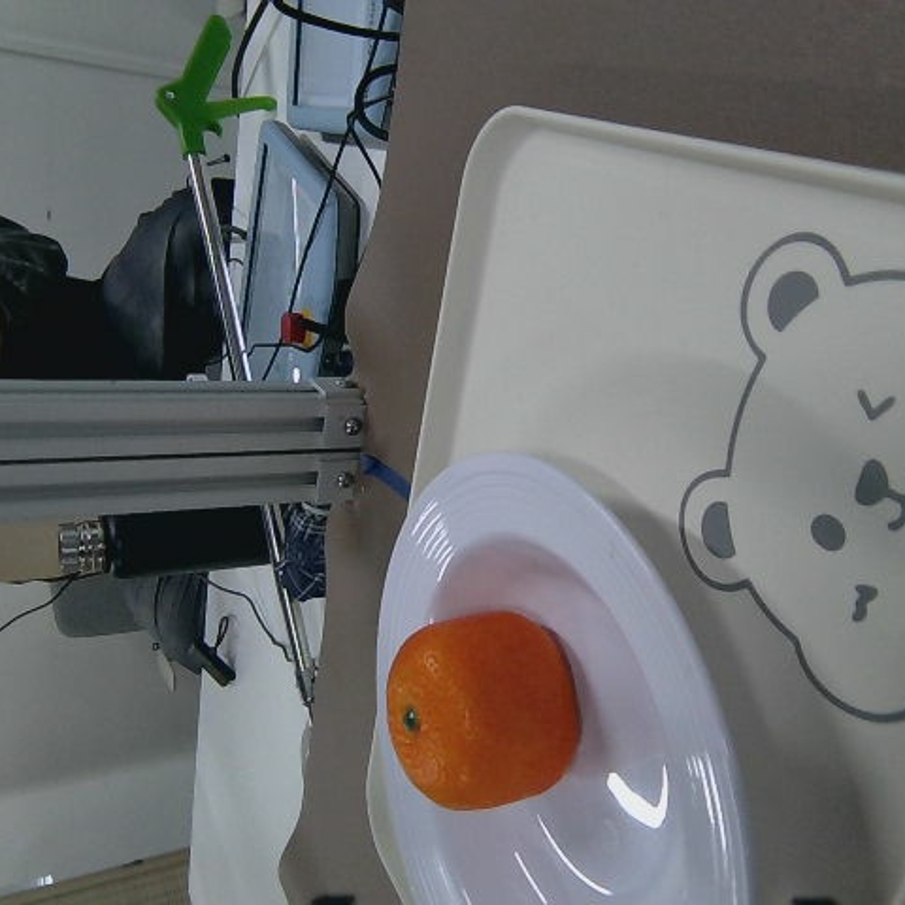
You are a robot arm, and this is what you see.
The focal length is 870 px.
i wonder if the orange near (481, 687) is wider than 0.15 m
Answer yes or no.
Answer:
no
